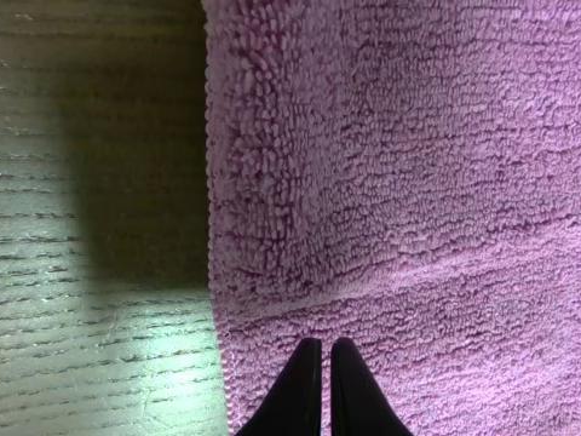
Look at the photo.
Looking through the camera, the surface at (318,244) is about 0.098 meters away.
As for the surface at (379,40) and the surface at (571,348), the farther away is the surface at (571,348).
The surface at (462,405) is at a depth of 0.138 meters.
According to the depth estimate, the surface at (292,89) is 0.085 meters from the camera.
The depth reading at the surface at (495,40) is 0.094 meters.
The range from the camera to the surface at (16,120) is 0.079 meters.
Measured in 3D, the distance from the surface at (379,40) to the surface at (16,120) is 0.075 meters.
